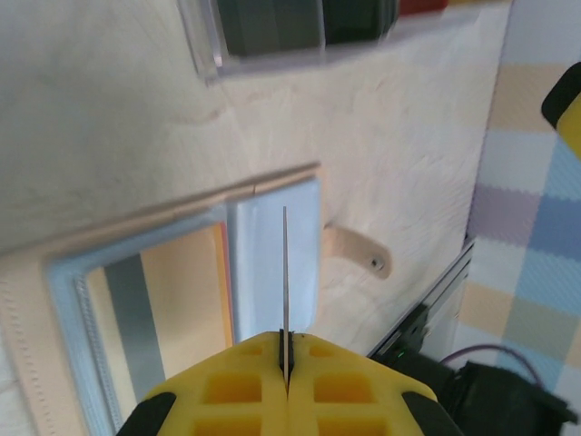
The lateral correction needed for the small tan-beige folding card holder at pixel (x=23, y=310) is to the left.
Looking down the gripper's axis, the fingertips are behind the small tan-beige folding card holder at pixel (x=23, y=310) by 16 millimeters.
